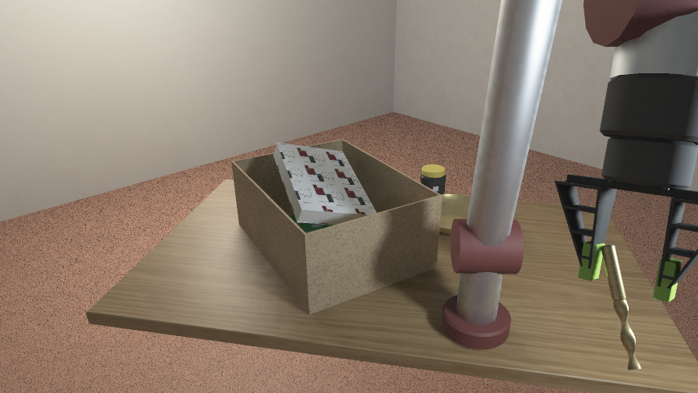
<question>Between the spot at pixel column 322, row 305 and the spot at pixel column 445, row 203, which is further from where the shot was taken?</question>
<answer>the spot at pixel column 445, row 203</answer>
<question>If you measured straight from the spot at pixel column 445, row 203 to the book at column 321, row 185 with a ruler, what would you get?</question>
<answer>390 mm</answer>
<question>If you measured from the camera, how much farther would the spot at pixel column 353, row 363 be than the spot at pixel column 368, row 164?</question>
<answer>739 mm</answer>
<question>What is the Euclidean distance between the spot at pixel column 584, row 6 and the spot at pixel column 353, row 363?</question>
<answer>1746 mm</answer>
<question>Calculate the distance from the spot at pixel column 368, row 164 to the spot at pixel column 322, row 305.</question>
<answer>401 mm</answer>
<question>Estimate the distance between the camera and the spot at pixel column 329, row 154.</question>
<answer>1150 mm</answer>
